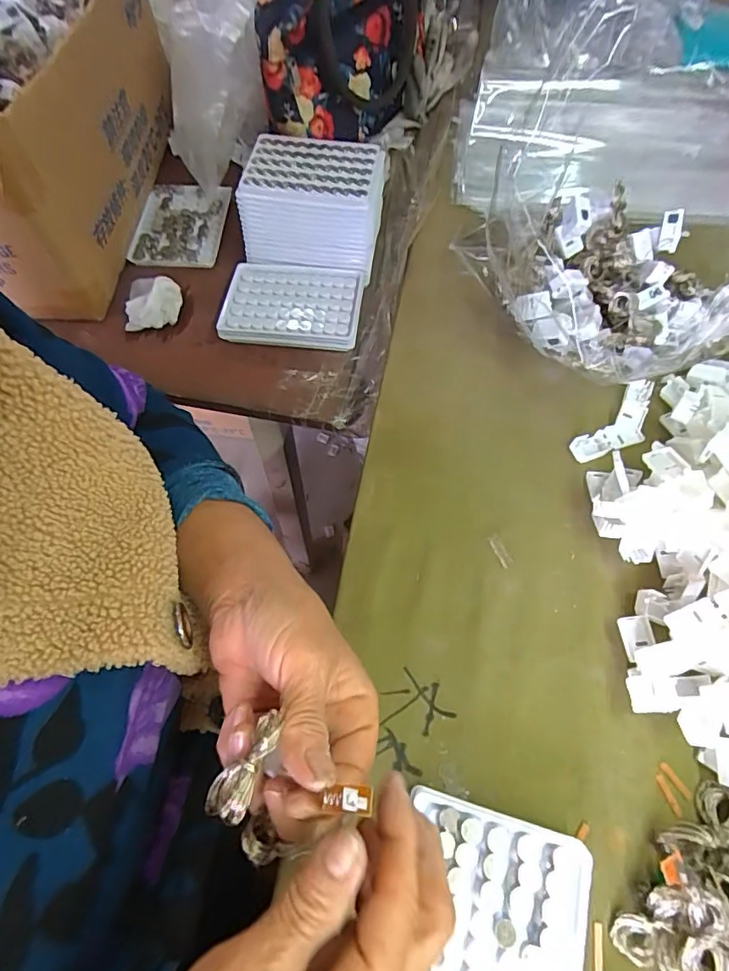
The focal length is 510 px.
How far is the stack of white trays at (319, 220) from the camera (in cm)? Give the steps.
Edges: (366, 143), (366, 287)
Physical span ≈ 14.4 cm
Span in the image = 287 - 143 = 144 px
Depth = focal length * physical span / span in the image = 510 * 14.4 / 144 = 51.0 cm
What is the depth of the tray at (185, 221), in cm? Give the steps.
Edges: (127, 260), (231, 189)
Physical span ≈ 13.9 cm
Span in the image = sqrt((231 - 127)^2 + (260 - 189)^2) = 126 px
Depth = focal length * physical span / span in the image = 510 * 13.9 / 126 = 56.3 cm
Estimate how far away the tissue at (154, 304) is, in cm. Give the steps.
Edges: (124, 305), (183, 304)
Physical span ≈ 5.7 cm
Span in the image = sqrt((183 - 124)^2 + (305 - 304)^2) = 59 px
Depth = focal length * physical span / span in the image = 510 * 5.7 / 59 = 49.3 cm
